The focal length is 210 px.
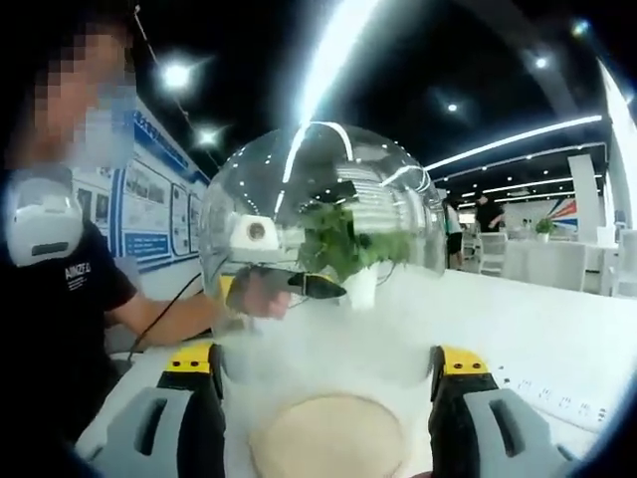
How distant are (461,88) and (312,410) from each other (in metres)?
3.265

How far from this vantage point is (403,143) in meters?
3.460

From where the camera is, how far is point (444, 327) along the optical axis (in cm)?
39.5

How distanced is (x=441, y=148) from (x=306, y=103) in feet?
8.976

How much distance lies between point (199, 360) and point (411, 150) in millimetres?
4442

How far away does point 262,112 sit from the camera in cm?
248.3

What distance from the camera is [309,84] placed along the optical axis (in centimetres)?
200.5

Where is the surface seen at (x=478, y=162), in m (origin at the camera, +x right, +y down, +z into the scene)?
(3.371, -1.861, 3.551)

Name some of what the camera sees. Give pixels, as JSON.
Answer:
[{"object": "white power strip", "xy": [551, 398]}, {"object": "dark shirt", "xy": [60, 299]}, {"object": "clear dome cover", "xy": [323, 249]}, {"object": "white pot", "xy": [363, 289]}]

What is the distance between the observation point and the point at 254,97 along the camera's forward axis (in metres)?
2.139

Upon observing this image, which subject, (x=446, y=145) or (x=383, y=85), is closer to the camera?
(x=383, y=85)

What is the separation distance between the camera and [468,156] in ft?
11.300

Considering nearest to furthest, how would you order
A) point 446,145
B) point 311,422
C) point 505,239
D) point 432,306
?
point 311,422, point 432,306, point 505,239, point 446,145

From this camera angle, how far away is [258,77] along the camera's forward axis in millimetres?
1793

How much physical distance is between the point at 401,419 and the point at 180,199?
3671mm

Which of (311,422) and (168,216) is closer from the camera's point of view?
(311,422)

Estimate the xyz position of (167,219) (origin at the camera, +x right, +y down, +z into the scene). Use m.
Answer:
(-2.214, -0.366, 2.285)

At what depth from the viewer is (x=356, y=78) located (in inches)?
76.62
